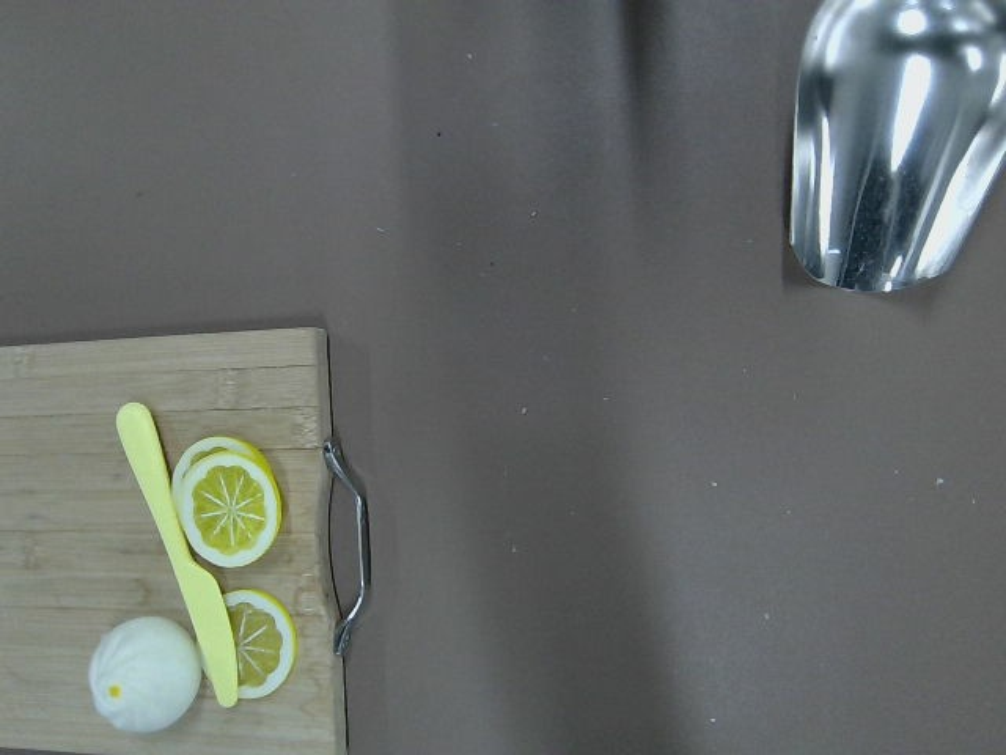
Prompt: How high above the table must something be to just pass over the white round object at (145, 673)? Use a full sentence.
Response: Measured up from the table, the highest point of the white round object at (145, 673) is at 5.3 cm.

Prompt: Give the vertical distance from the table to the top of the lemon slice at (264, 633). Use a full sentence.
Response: Measured up from the table, the highest point of the lemon slice at (264, 633) is at 2.2 cm.

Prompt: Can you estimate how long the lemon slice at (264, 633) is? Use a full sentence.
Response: The physical length of the lemon slice at (264, 633) comes to roughly 5.5 cm.

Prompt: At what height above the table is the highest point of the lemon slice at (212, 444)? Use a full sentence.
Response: Measured up from the table, the highest point of the lemon slice at (212, 444) is at 2.6 cm.

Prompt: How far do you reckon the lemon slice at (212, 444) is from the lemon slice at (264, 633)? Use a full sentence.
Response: The distance separating the lemon slice at (212, 444) and the lemon slice at (264, 633) is roughly 10.5 cm.

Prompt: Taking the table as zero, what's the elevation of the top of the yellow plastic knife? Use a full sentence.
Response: The top of the yellow plastic knife is 2.6 cm above the table.

